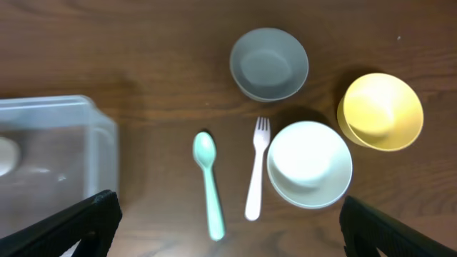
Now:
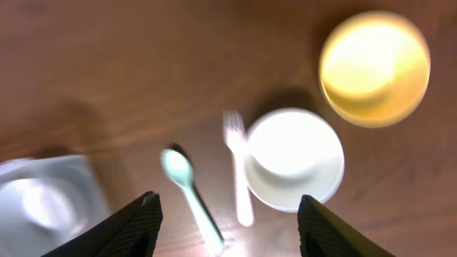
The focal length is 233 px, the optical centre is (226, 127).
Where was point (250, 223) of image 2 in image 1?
[256, 218]
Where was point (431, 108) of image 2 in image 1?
[419, 157]
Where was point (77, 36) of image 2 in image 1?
[154, 24]
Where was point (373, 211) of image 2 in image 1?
hidden
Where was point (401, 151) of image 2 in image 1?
[393, 186]
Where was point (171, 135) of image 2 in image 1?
[206, 122]
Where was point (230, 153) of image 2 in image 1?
[253, 150]
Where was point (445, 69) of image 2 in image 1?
[430, 130]
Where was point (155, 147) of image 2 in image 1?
[187, 128]
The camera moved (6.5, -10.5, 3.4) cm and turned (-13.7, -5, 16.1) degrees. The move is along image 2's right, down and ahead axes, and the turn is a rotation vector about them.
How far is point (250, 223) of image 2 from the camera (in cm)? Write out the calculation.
Same point in image 1: (256, 218)
Lens distortion: small
Corrected for the turn = (256, 218) rotated by (13.7, 5, -16.1) degrees = (290, 146)
Parallax in y = 146 - 223 = -77 px
Pixels from centre = 146 - 127 = 19 px
Depth = (focal length * move down - pixels from centre * move ahead) / parallax = (233 * (-10.5) - 19 * 3.4) / (-77) = (-2446.5 - 64.6) / (-77) = -2511.1 / (-77) = 32.6 cm
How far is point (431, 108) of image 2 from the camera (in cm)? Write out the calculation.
Same point in image 1: (419, 157)
Lens distortion: small
Corrected for the turn = (419, 157) rotated by (13.7, 5, -16.1) degrees = (455, 38)
Parallax in y = 38 - 108 = -70 px
Pixels from centre = 38 - 127 = -89 px
Depth = (focal length * move down - pixels from centre * move ahead) / parallax = (233 * (-10.5) - (-89) * 3.4) / (-70) = (-2446.5 - (-302.6)) / (-70) = -2143.9 / (-70) = 30.6 cm
